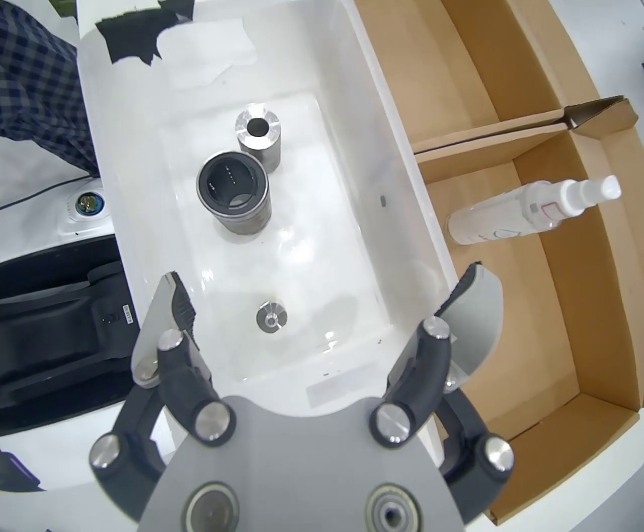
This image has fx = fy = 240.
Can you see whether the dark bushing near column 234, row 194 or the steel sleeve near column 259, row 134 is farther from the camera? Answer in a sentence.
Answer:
Comparing how far the dark bushing near column 234, row 194 and the steel sleeve near column 259, row 134 are from the camera, the farther is the dark bushing.
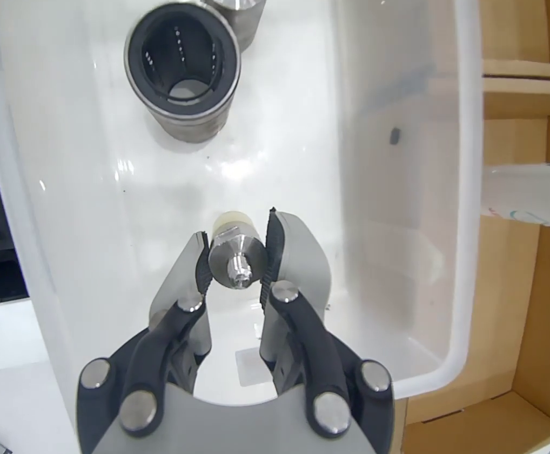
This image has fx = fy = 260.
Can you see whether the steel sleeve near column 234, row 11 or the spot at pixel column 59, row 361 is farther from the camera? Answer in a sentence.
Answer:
Comparing how far the steel sleeve near column 234, row 11 and the spot at pixel column 59, row 361 are from the camera, the farther is the steel sleeve near column 234, row 11.
